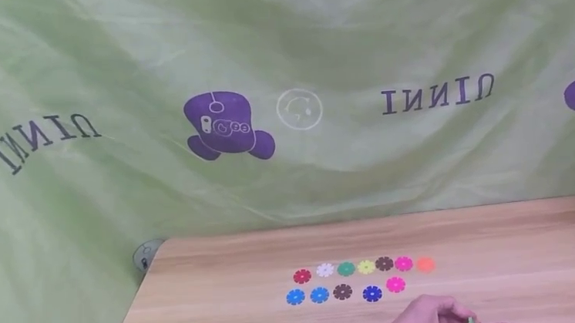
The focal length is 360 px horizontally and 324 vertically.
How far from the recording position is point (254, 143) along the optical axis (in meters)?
0.603

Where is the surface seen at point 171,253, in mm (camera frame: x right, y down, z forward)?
(-236, 212, 771)

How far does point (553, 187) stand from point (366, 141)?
40.4 centimetres

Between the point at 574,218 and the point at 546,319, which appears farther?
the point at 574,218

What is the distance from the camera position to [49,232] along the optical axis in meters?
0.584

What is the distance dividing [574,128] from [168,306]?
80.3 cm

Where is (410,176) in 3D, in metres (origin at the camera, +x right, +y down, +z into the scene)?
(0.231, 0.029, 0.652)

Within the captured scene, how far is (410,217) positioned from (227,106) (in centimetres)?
42.0

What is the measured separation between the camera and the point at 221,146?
2.022 feet

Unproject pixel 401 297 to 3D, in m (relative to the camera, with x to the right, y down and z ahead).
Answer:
(0.186, 0.249, 0.552)

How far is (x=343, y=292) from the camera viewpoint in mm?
589

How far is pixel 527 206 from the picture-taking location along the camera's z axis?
0.652 metres

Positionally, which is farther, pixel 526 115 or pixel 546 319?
pixel 526 115

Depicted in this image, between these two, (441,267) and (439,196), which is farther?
(439,196)

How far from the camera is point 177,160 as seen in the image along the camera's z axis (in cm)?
65.5

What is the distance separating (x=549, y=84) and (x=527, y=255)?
321mm

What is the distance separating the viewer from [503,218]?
2.108 ft

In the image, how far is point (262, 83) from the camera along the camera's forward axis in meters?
0.558

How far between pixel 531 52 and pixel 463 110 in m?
0.132

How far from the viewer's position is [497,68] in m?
0.525

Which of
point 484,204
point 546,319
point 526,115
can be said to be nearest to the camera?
point 546,319

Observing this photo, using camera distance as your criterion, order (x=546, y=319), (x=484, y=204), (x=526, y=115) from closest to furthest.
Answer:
(x=546, y=319) → (x=526, y=115) → (x=484, y=204)

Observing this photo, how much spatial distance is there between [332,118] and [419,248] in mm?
309
